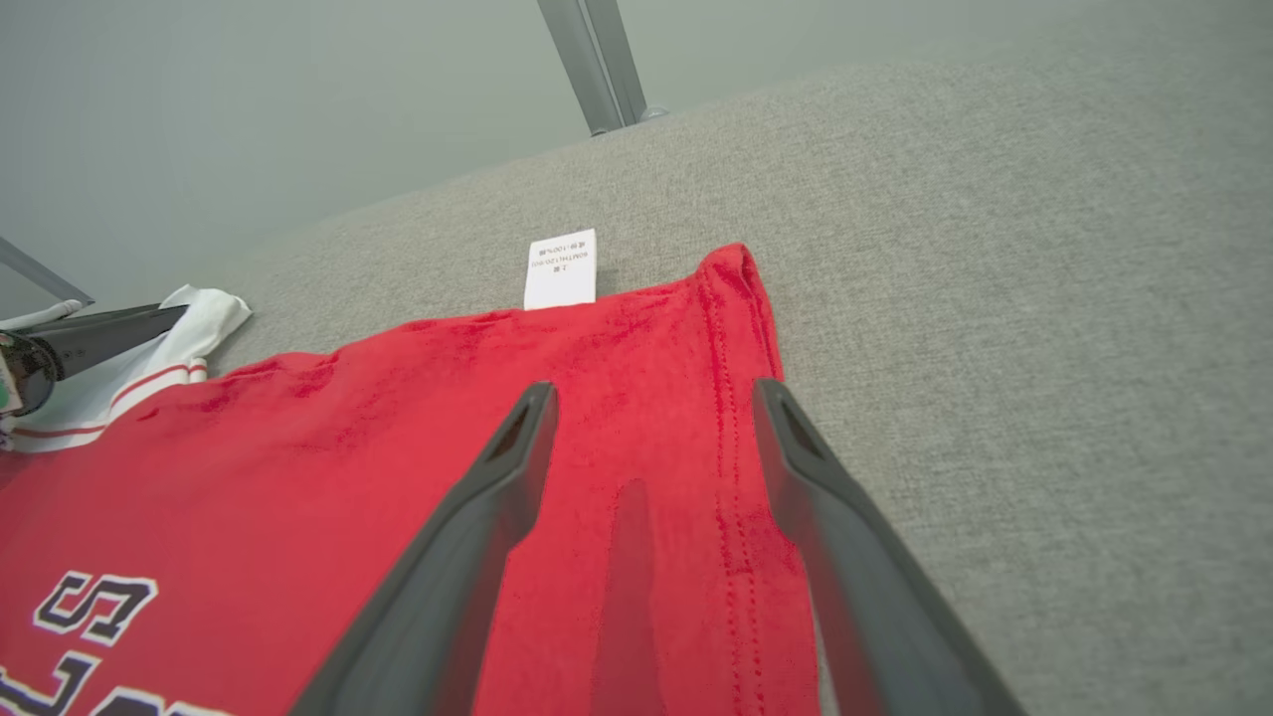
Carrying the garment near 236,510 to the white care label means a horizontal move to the right in the frame.
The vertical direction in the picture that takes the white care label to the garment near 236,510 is down.
